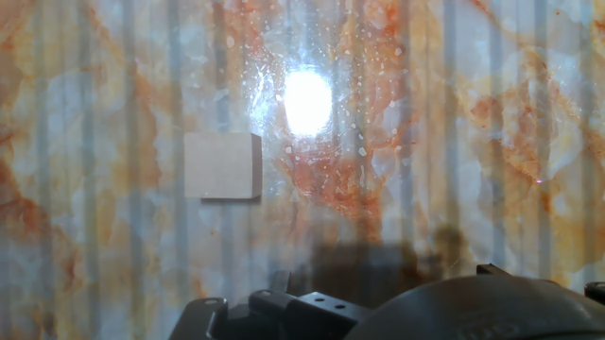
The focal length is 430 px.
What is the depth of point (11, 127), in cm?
42.8
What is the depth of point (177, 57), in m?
0.43
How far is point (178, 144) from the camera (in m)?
0.43
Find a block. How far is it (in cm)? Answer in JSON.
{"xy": [223, 155], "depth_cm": 36.7}
